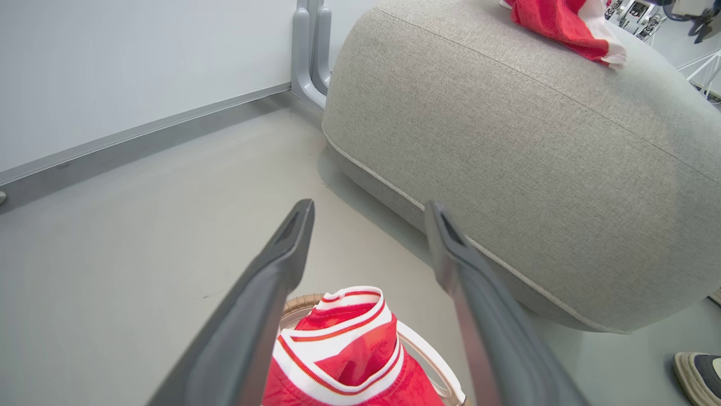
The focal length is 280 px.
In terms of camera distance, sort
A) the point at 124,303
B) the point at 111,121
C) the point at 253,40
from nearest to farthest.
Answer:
1. the point at 124,303
2. the point at 111,121
3. the point at 253,40

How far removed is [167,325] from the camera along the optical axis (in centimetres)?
33.2

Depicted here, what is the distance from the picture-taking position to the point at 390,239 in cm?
50.1

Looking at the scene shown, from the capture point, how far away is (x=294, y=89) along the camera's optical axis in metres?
0.651

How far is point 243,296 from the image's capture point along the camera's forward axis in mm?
67

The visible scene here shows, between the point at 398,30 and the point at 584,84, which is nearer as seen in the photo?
the point at 584,84

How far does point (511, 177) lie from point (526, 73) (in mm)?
114

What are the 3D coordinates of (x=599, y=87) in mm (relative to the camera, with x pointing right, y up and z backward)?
(249, 111, -276)

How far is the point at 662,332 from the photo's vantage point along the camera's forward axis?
0.490 meters

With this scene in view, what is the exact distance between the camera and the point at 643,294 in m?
0.287

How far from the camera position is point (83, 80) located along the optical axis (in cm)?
34.9

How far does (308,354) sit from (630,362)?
1.903ft

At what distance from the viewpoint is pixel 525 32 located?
31.6 centimetres

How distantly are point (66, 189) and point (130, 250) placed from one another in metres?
0.169

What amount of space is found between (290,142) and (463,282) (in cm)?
58.9

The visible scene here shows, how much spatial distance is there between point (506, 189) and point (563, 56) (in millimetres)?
160

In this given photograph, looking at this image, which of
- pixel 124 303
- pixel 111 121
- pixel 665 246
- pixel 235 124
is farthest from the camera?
pixel 235 124

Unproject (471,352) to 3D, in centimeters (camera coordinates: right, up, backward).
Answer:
(2.8, -4.0, -6.8)

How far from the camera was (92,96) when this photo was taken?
368 millimetres

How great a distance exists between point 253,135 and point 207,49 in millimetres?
189

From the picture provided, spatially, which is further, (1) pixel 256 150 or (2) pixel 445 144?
(1) pixel 256 150

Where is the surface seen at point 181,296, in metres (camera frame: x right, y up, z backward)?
(-0.238, -0.137, -0.358)

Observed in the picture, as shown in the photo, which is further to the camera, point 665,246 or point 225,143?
point 225,143
